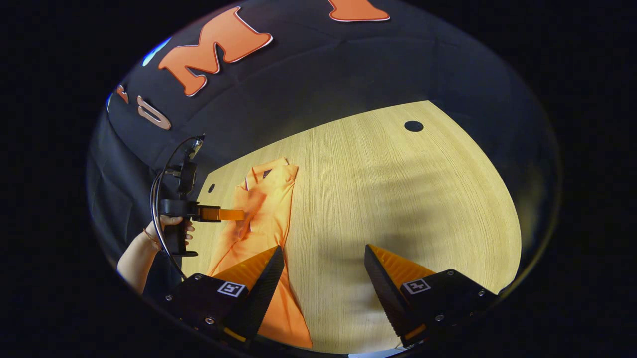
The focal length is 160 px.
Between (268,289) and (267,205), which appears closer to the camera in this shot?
(268,289)

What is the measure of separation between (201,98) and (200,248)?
2.031 feet

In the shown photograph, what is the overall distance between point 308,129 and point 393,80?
37.0 cm

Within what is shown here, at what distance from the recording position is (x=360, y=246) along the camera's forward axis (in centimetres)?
25.8

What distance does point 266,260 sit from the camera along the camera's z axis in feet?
0.390

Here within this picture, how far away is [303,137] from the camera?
55.0cm

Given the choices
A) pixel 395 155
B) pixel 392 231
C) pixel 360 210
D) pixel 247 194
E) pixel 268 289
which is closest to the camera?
pixel 268 289

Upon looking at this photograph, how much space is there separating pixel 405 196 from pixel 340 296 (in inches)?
9.59

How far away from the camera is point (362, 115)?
49.5cm

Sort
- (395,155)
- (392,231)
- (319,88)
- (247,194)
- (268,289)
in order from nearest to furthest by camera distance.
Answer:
(268,289) → (392,231) → (395,155) → (319,88) → (247,194)

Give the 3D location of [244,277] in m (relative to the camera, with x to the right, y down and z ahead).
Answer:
(-0.054, 0.077, 0.087)

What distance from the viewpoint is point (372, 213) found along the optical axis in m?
0.288

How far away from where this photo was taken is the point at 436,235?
0.680 ft

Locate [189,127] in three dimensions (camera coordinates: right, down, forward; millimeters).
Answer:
(-543, -264, 458)

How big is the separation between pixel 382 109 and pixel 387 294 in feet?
1.881

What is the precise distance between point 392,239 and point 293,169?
32.2 cm

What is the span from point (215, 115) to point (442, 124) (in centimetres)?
75.3

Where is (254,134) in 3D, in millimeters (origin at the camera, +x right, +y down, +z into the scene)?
(-256, -218, 566)

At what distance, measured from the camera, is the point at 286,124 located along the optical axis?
53.9cm

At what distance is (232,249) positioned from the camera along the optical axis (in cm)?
36.2

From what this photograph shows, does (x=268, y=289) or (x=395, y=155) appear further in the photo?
(x=395, y=155)

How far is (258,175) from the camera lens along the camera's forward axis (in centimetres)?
52.2

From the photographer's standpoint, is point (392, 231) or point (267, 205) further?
point (267, 205)
